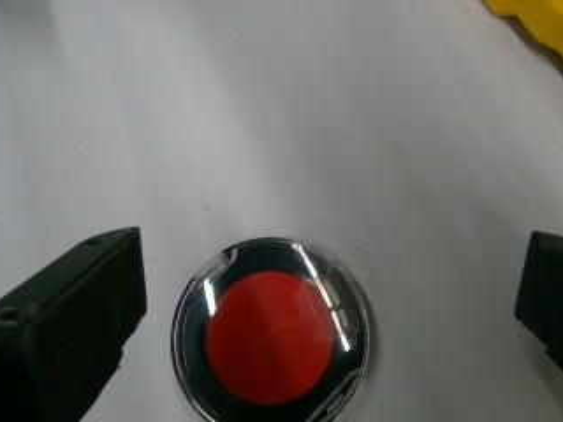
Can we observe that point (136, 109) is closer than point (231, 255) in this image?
No

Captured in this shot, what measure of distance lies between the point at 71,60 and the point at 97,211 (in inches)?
2.91

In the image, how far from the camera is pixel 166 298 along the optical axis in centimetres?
13.0

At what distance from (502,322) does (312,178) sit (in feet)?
0.27

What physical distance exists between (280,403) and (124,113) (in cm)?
12.4

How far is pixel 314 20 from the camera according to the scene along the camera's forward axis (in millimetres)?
170

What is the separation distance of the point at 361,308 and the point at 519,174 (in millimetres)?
81

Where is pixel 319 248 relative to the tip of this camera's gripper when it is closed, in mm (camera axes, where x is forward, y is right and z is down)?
(22, 2, 5)

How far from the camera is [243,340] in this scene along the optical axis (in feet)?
0.39

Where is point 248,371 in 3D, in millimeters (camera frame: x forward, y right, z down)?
(115, -10, 49)

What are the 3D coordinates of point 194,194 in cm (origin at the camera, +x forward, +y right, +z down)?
(14.3, -3.2, -0.6)

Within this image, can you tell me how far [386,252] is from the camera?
0.436ft

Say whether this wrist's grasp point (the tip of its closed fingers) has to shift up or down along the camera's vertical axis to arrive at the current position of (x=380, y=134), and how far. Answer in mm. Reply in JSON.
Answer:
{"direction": "up", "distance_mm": 39}

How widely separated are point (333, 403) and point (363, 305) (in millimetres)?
30

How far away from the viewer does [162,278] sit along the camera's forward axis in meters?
0.13

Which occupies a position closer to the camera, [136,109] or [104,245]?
[104,245]

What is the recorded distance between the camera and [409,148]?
0.480 ft

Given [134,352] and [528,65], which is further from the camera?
[528,65]

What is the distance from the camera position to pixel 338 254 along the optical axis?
133mm

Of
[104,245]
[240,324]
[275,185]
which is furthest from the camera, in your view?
[275,185]

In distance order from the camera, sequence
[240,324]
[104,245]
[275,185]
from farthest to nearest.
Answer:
[275,185] → [240,324] → [104,245]

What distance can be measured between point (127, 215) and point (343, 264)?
81 mm

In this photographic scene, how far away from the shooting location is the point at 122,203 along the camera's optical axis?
14.3cm

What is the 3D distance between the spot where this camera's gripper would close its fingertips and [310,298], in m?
0.02

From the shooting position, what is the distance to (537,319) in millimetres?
83

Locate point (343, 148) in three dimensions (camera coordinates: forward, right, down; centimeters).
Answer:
(14.7, 2.4, -2.4)

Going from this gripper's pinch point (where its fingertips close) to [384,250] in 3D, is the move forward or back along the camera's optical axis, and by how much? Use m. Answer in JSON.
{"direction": "forward", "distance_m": 0.021}
